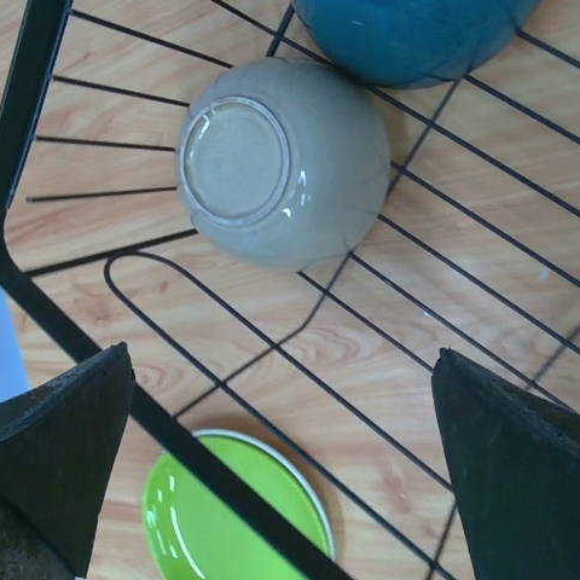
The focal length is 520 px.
1. Compute the norm of the vector from the lime-green plate seen at 210,532 to the teal bowl seen at 407,36. In millimetres, please.
354 millimeters.
2. Of the lime-green plate and the teal bowl seen at 407,36, which lies nearer to the camera?
The teal bowl.
3. How wide must the gripper open to fit around the beige bowl seen at 285,163? In millimetres, please.
106 millimeters.
